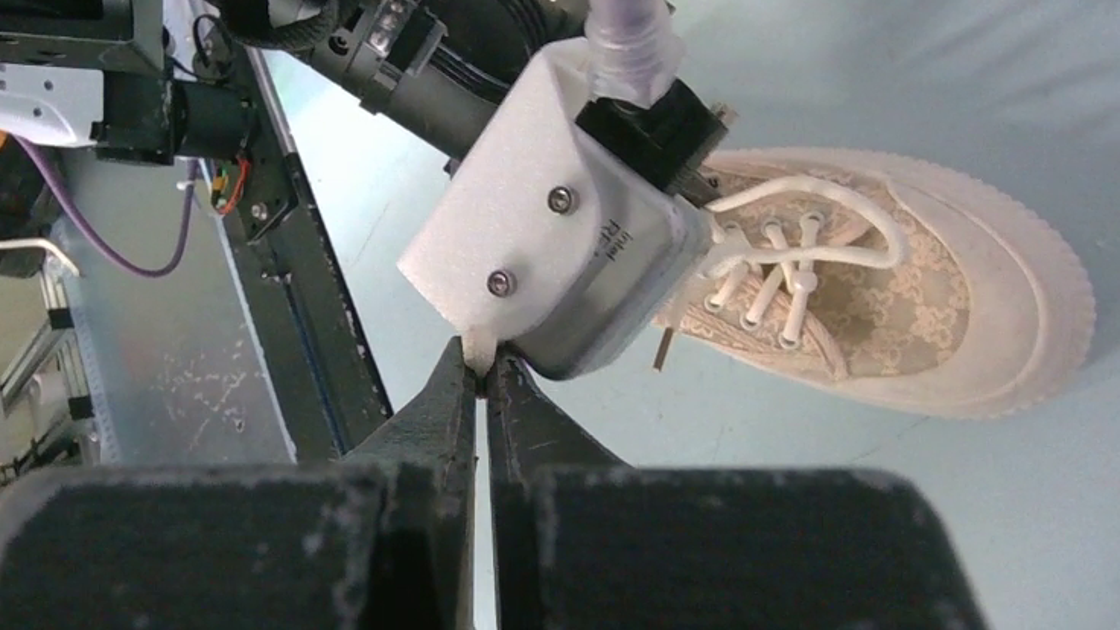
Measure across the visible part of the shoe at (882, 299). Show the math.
Actual span ≈ 9.3 cm
Endpoints: (854, 399), (923, 163)
Span in the image = sqrt((923 - 854)^2 + (399 - 163)^2) = 246 px
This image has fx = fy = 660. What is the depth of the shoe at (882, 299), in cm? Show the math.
Distance = focal length * actual span / span in the image = 660 * 9.3 / 246 = 25.0 cm
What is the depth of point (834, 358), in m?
0.25
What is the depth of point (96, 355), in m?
0.80
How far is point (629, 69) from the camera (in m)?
0.10
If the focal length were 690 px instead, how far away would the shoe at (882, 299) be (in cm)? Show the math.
Distance = focal length * actual span / span in the image = 690 * 9.3 / 246 = 26.1 cm
